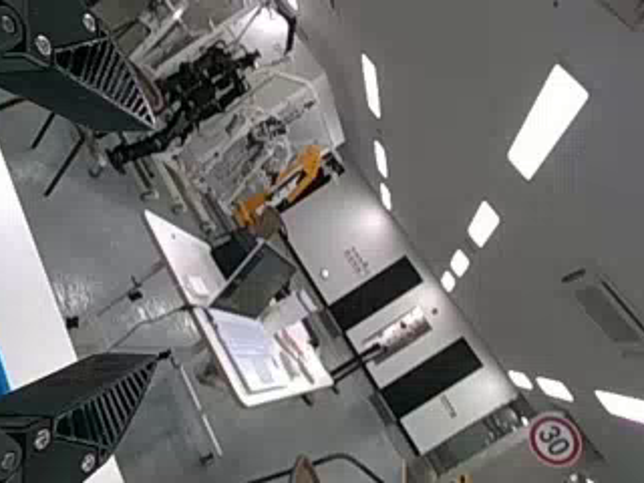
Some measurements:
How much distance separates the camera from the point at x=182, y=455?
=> 1.92 m.
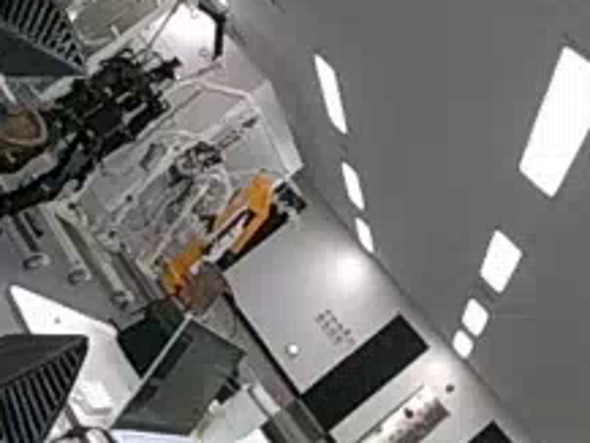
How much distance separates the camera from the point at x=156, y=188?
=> 5.20 m.
